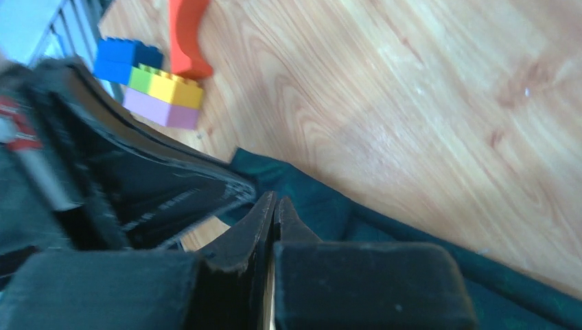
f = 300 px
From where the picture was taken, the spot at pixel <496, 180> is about 156 mm away.
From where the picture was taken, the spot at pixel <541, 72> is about 147 mm away.
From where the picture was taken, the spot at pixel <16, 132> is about 100 mm away.
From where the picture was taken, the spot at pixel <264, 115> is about 233 mm away.
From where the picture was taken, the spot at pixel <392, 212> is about 184 mm away.
